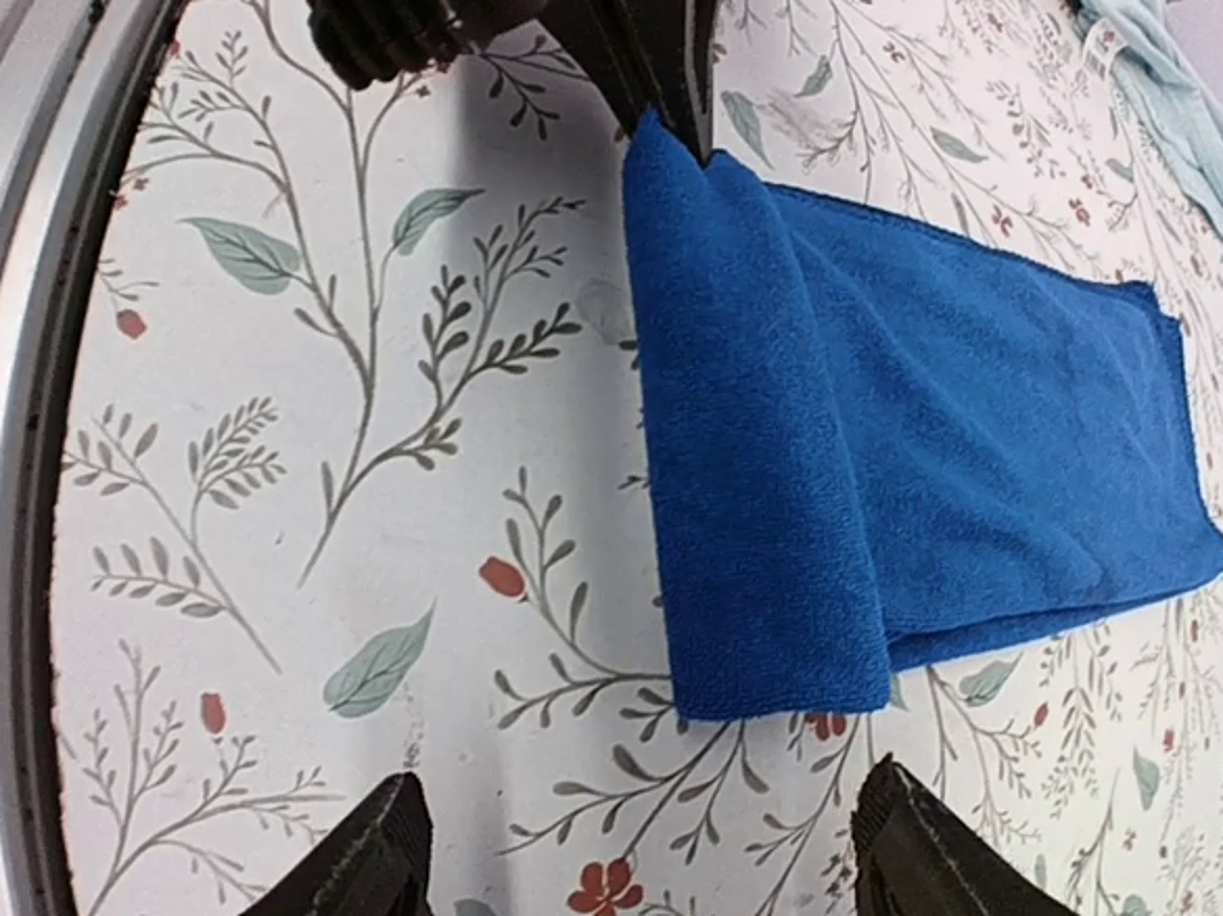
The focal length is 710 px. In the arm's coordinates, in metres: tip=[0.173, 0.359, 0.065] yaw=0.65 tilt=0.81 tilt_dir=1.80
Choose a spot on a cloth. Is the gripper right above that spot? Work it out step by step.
Cloth: pixel (920, 438)
Spot straight below the gripper: (540, 752)
Gap right in the picture: about 0.107 m
Gap up in the picture: about 0.077 m
Picture right, in the arm's axes = (cos(yaw), sin(yaw)) = (cos(0.65), sin(0.65)) = (0.796, 0.605)
Picture up, in the arm's axes = (-sin(yaw), cos(yaw)) = (-0.605, 0.796)
Move = gap right * picture right + gap up * picture up = 0.107 * (0.796, 0.605) + 0.077 * (-0.605, 0.796) = (0.039, 0.126) m
Goal = tip + move = (0.173, 0.359) + (0.039, 0.126) = (0.212, 0.485) m
Length of the move = sqrt(0.039^2 + 0.126^2) = 0.132 m
Lined up (within 0.02 m)? 0.132 >= 0.02, so no
